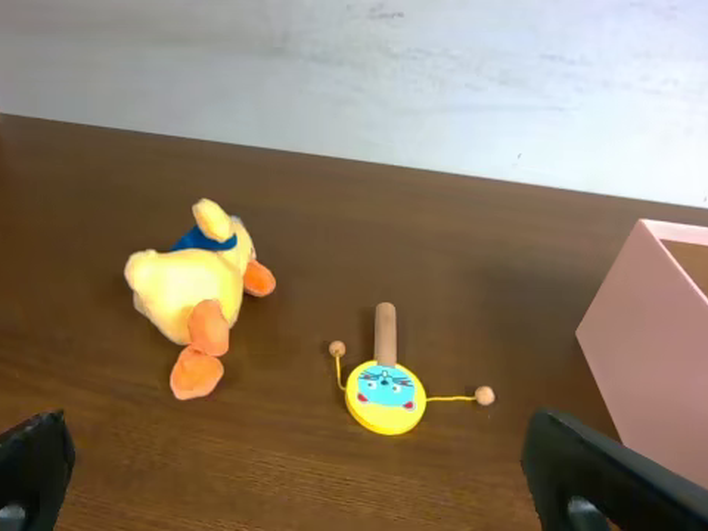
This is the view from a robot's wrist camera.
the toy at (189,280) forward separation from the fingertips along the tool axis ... 19.9 cm.
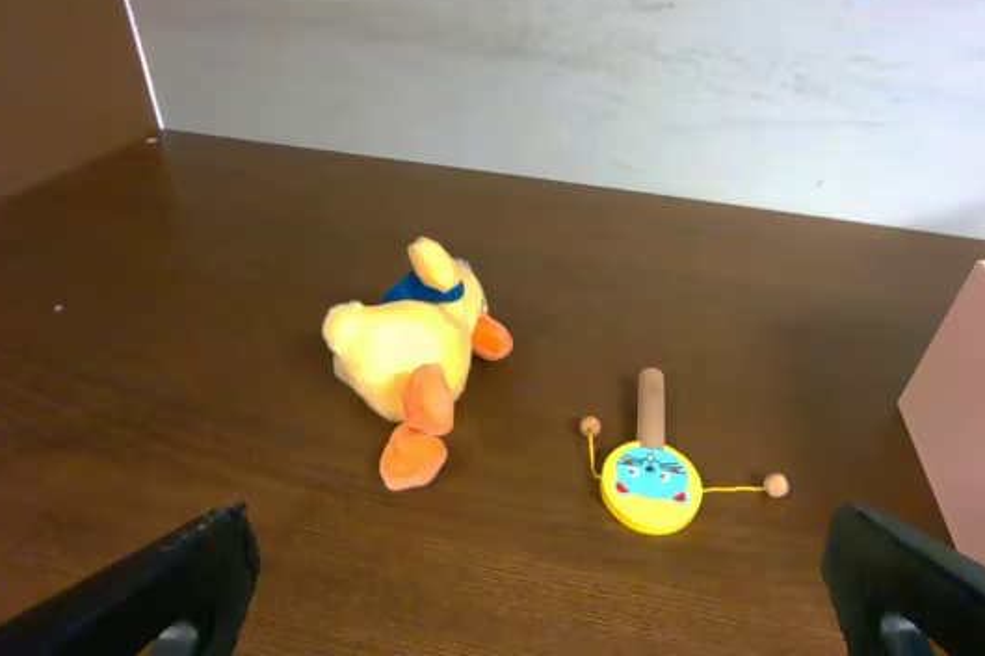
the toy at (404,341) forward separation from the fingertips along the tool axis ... 19.9 cm.
